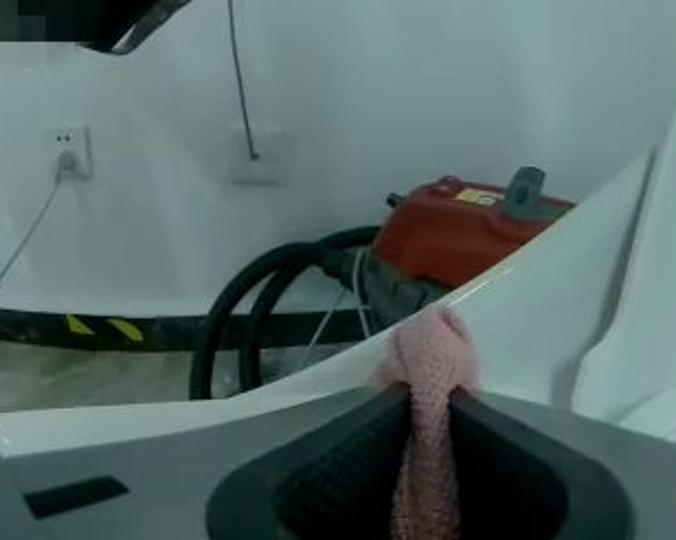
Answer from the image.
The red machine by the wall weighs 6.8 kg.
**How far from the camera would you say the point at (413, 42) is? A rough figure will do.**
480 millimetres

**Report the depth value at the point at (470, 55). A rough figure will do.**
494 millimetres

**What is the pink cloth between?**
The two dark gripper jaws

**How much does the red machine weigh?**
6.8 kg

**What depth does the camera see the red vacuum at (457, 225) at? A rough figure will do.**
326 millimetres

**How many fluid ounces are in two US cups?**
Two US cups equal 16 US fluid ounces.

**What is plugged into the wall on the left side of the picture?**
A plug with a cord

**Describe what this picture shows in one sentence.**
A dark gripper holds a pink cloth against a glossy white surface, with a red machine with a black hose and a white wall with an outlet behind it.

